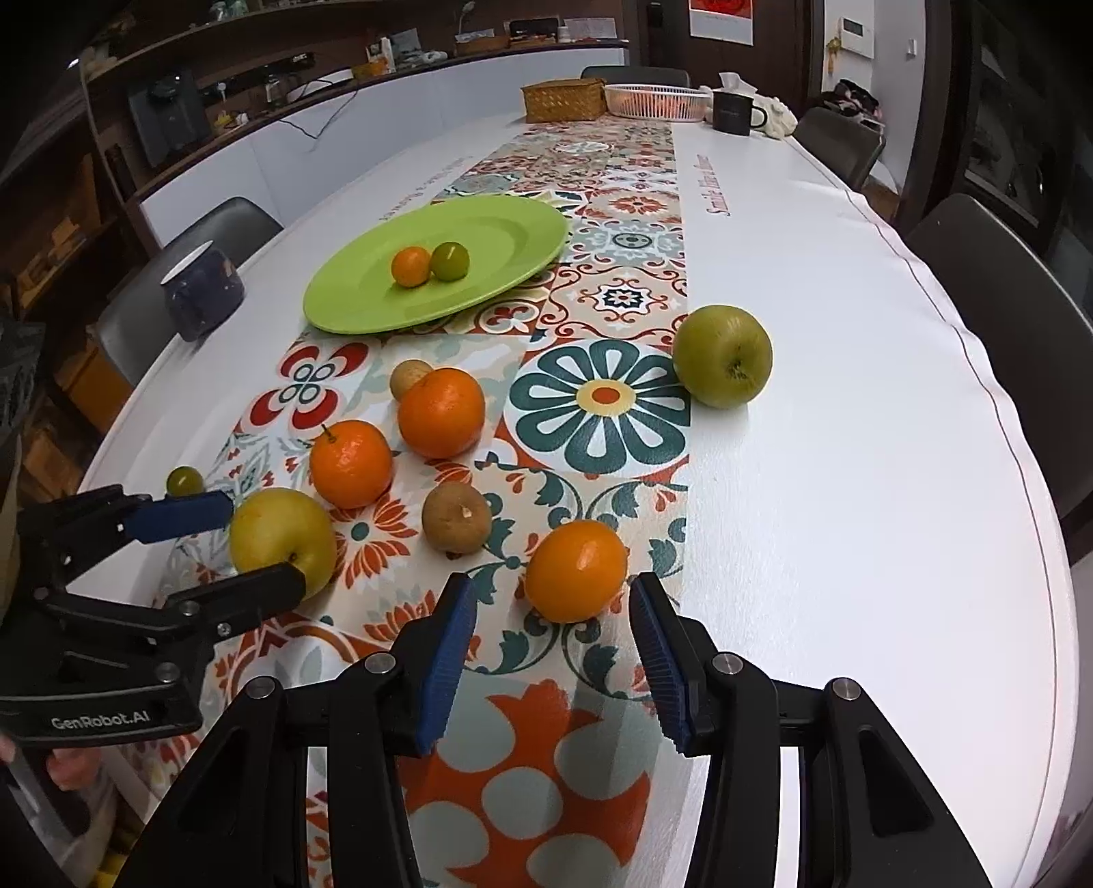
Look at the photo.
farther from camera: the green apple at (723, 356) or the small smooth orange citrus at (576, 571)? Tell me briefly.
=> The green apple.
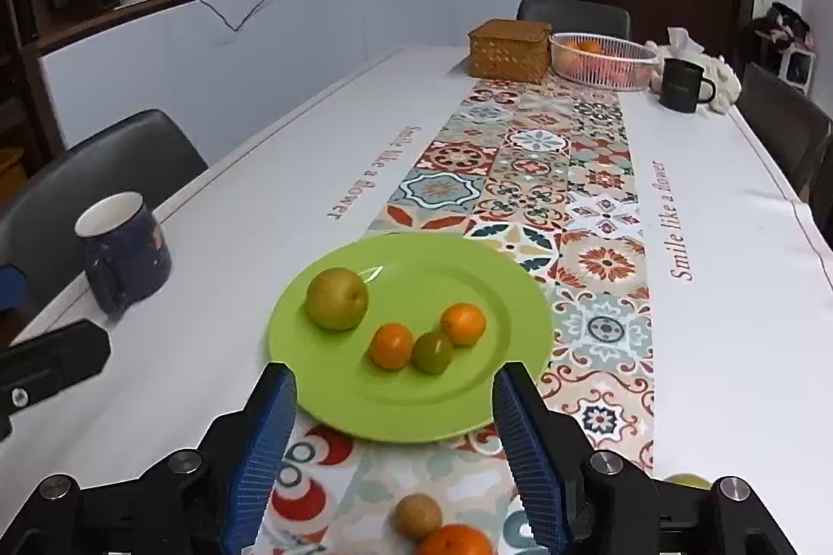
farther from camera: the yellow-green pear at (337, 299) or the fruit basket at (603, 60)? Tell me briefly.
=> The fruit basket.
